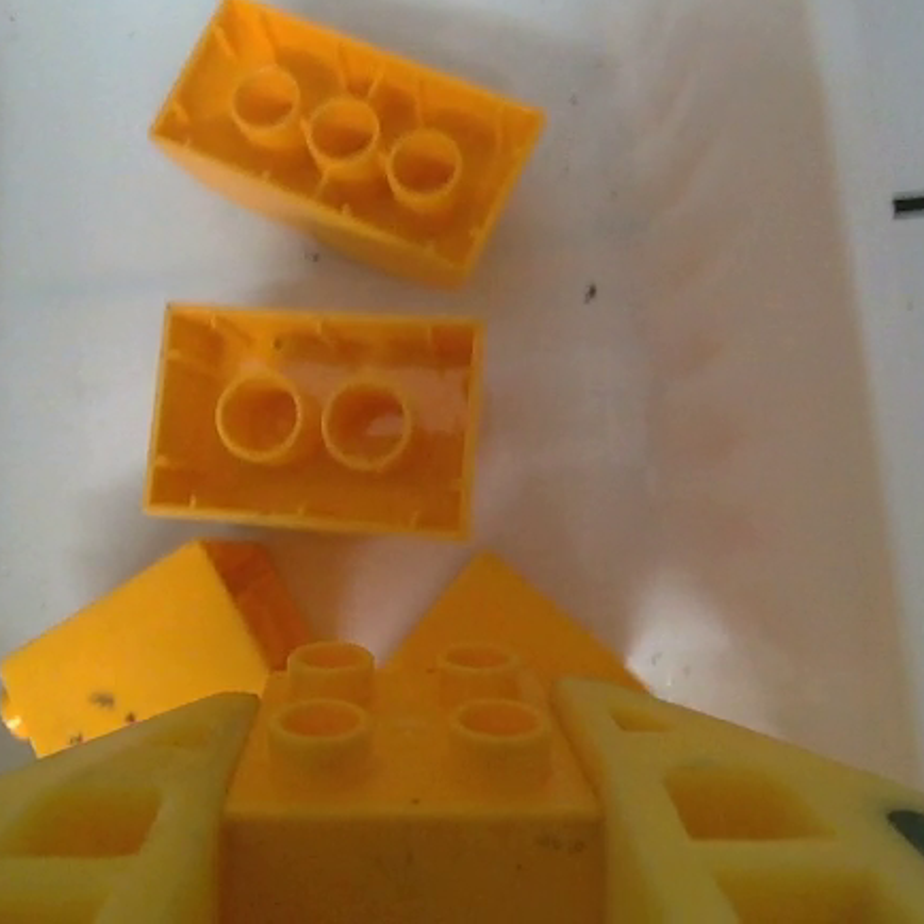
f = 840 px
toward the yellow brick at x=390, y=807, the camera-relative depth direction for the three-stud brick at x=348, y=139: closer
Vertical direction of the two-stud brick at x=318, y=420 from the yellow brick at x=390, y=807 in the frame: up
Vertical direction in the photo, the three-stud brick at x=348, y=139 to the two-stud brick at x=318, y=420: down.
